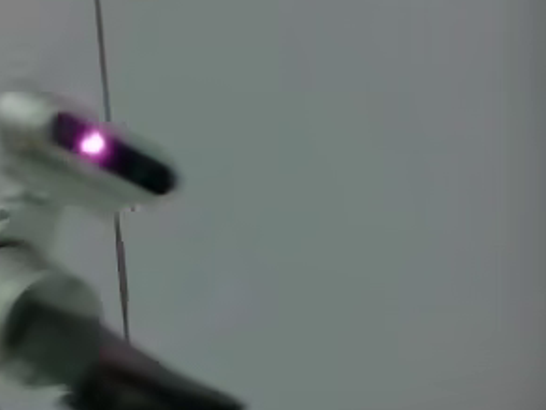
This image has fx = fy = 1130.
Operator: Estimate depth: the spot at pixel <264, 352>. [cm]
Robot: 85.8 centimetres
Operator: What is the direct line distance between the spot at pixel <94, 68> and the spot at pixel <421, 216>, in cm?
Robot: 27.8 centimetres
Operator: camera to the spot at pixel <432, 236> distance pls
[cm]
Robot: 89.8 centimetres
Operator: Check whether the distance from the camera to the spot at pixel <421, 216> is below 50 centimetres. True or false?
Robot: false
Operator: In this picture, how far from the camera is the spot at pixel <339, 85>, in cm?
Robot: 86.7 centimetres
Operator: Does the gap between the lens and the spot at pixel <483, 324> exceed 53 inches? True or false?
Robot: false
